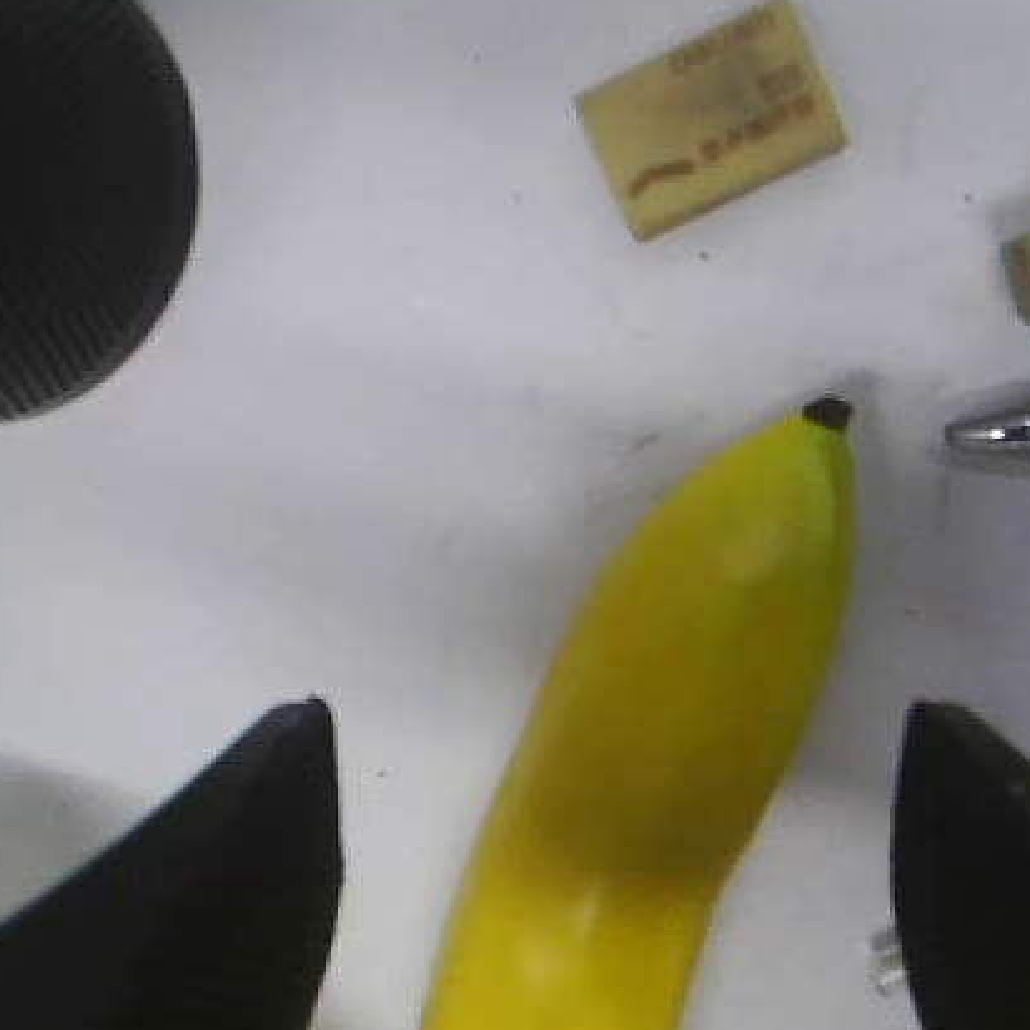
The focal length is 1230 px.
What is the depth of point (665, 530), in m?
0.17
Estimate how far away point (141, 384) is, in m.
0.19
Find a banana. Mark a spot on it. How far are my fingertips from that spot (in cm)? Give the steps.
Where the fingertips would meet: pixel (613, 823), depth ≈ 12.0 cm
Banana: pixel (695, 655), depth ≈ 16.1 cm
Forward = object depth - fingertip depth = 16.1 - 12.0 = 4.1 cm
Right of the fingertips ≈ 1.2 cm
Down from the fingertips ≈ -1.0 cm
Straight-line distance = √(forward² + right² + down²) = √(4.1² + 1.2² + (-1.0)²) = 4.4 cm
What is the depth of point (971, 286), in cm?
17.3
